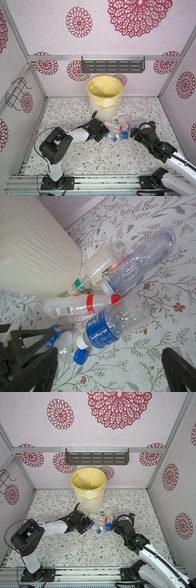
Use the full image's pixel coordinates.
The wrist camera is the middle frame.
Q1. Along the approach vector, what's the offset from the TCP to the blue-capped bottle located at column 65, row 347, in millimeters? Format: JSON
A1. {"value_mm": 106}

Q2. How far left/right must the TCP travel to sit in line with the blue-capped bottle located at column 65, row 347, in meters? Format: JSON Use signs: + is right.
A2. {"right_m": -0.100}

